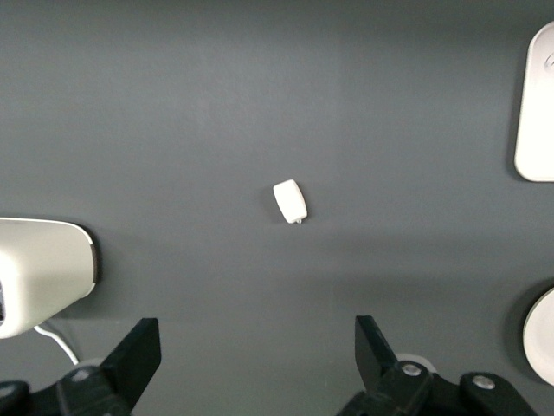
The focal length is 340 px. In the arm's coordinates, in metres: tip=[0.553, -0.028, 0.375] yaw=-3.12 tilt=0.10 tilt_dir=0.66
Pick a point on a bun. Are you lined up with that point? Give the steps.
Bun: at (289, 199)
Going straight down, the gripper lands at: (291, 218)
Offset right in the picture ≈ -0.003 m
Offset up in the picture ≈ 0.028 m
Picture right, in the arm's axes = (cos(yaw), sin(yaw)) = (cos(-3.12), sin(-3.12)) = (-1.000, -0.022)
Picture up, in the arm's axes = (-sin(yaw), cos(yaw)) = (0.022, -1.000)
Move = offset right * picture right + offset up * picture up = -0.003 * (-1.000, -0.022) + 0.028 * (0.022, -1.000) = (0.004, -0.028) m
Goal = tip + move = (0.553, -0.028) + (0.004, -0.028) = (0.557, -0.056) m
Distance to move = sqrt(0.004^2 + (-0.028)^2) = 0.028 m
Lined up (within 0.02 m)? 0.028 >= 0.02, so no
